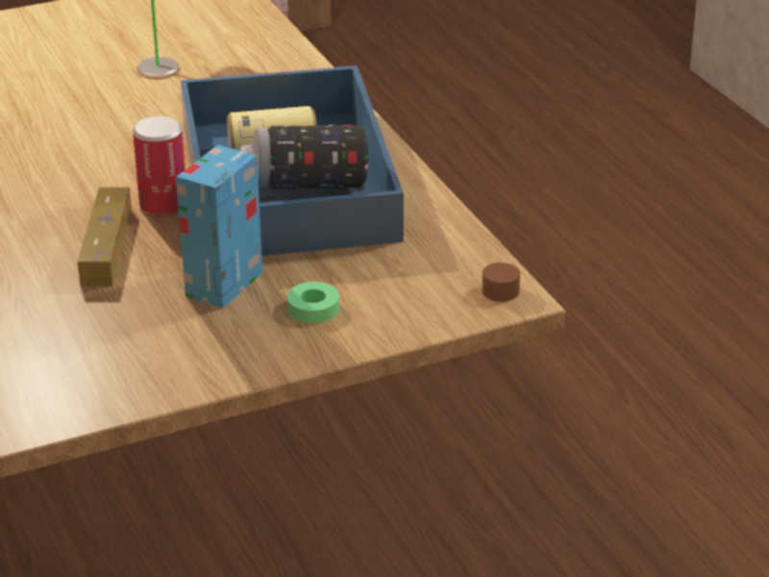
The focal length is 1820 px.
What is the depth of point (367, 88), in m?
4.557
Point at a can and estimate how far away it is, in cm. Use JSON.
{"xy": [158, 163], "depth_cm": 241.0}
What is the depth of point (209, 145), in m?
2.619
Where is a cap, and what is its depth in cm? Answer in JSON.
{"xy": [501, 282], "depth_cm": 226.4}
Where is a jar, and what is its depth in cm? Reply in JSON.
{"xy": [311, 156], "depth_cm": 236.0}
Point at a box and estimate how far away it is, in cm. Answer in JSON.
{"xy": [219, 225], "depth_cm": 220.6}
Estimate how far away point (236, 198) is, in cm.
222.6
